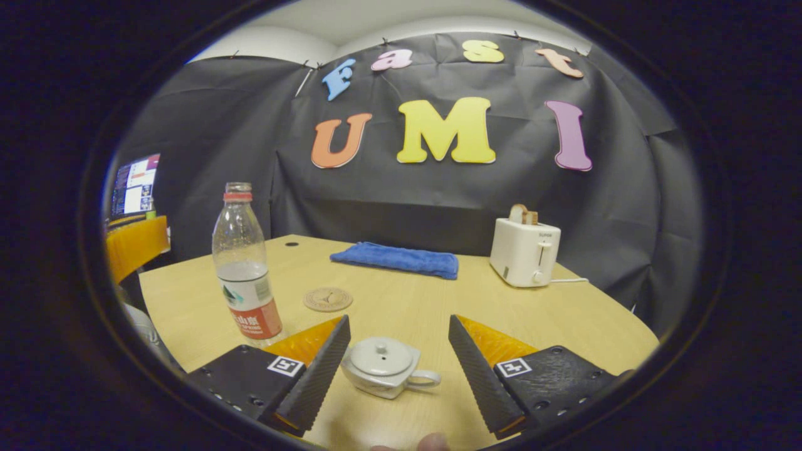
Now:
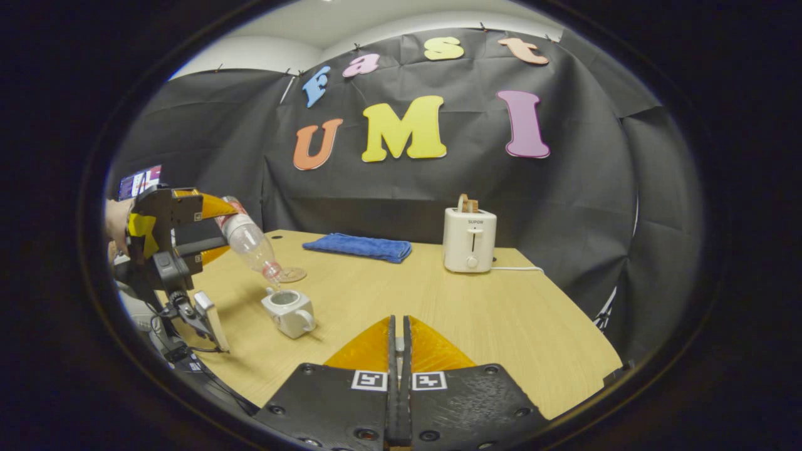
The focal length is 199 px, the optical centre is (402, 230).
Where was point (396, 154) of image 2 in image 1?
[438, 156]
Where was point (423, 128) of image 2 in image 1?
[469, 130]
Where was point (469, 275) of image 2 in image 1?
[533, 290]
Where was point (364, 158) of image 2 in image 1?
[400, 158]
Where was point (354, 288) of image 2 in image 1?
[425, 315]
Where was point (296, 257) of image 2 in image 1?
[327, 272]
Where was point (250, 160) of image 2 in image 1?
[260, 155]
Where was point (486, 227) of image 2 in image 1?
[553, 240]
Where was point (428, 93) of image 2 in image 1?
[472, 94]
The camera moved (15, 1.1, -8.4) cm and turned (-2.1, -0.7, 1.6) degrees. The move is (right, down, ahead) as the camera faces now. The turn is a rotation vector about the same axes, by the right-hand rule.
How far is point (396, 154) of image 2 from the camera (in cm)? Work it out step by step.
In image 1: (438, 156)
Lens distortion: too large to triangulate
Estimated depth ≈ 72.8 cm
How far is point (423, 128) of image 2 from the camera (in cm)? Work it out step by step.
In image 1: (469, 130)
Lens distortion: too large to triangulate
Estimated depth ≈ 65.8 cm
